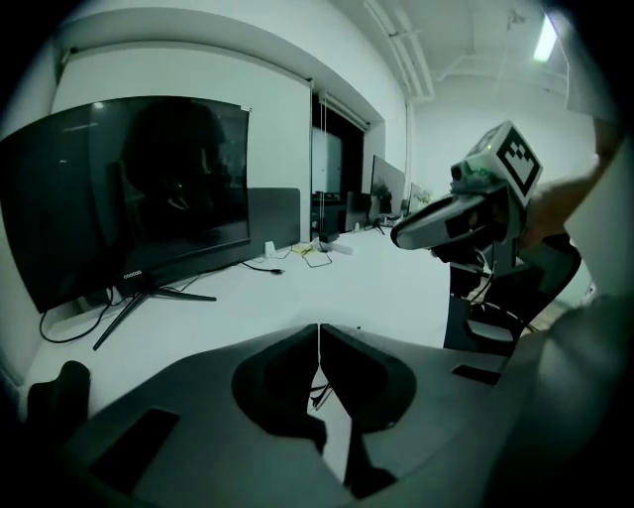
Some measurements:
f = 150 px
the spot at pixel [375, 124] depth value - 124 centimeters
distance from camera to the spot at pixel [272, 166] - 70 centimeters
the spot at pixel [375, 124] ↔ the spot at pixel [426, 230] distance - 182 centimeters
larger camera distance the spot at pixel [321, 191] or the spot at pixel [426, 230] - The spot at pixel [321, 191]
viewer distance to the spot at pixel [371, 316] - 31 centimeters
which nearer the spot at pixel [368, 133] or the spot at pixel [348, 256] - The spot at pixel [348, 256]
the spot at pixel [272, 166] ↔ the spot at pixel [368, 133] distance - 131 centimeters
